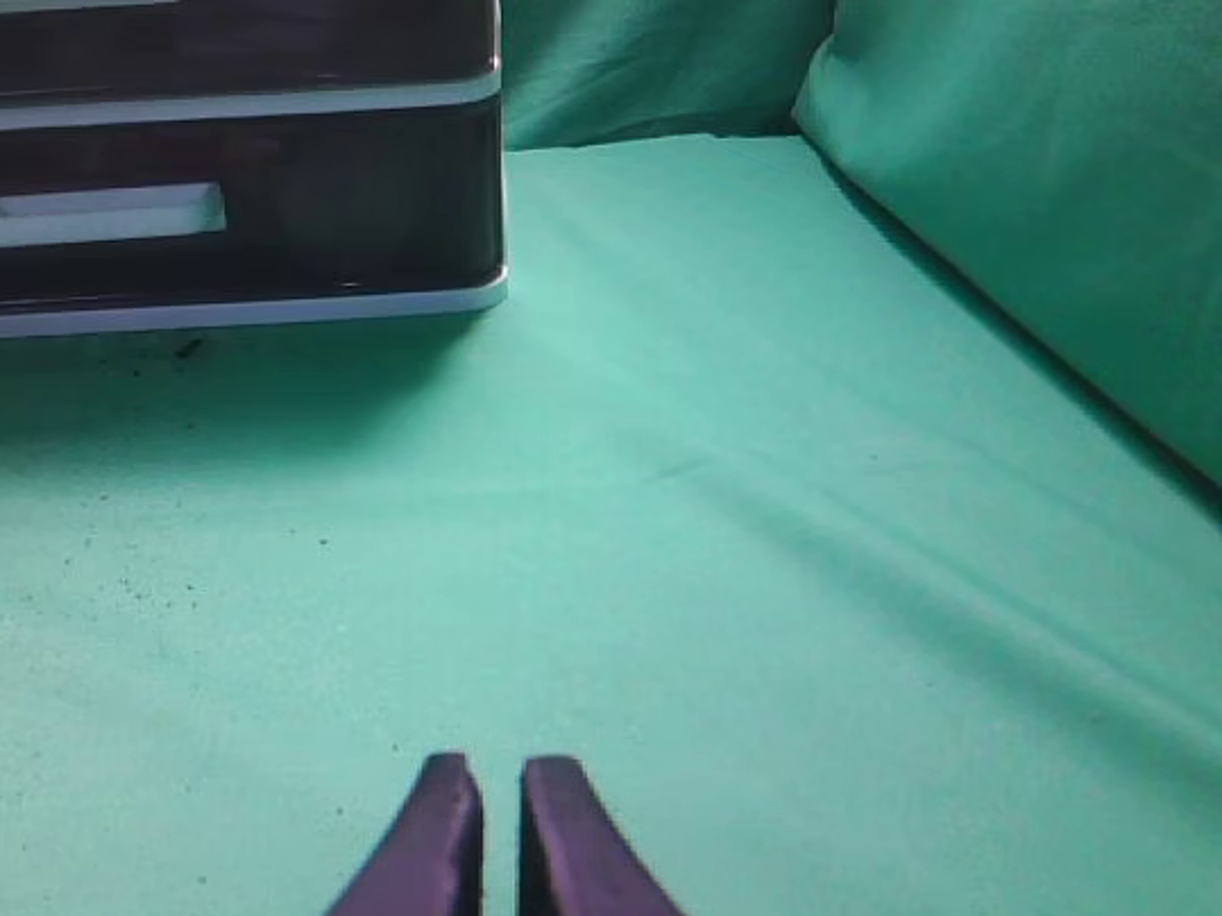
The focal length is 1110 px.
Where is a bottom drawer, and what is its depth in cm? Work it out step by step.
Pixel: (132, 211)
Edges: (131, 125), (145, 324)
Span in the image = sqrt((145 - 131)**2 + (324 - 125)**2) = 199 px
Physical span ~ 8.6 cm
Depth = focal length * physical span / span in the image = 1110 * 8.6 / 199 = 48.0 cm
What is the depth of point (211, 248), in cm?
47.4
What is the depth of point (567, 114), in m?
0.694
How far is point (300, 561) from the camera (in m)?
0.376
